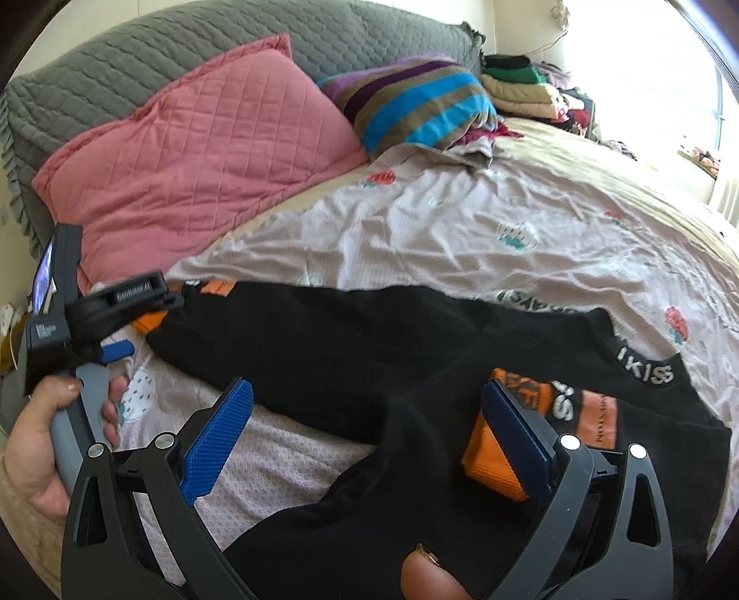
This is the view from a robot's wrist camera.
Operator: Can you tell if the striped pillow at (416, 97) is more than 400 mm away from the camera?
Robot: yes
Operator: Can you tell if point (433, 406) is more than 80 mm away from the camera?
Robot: yes
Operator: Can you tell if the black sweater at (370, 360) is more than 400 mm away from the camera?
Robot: no
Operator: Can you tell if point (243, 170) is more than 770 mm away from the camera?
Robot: no
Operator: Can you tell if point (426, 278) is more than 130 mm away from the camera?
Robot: yes
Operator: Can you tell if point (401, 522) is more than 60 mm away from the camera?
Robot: yes
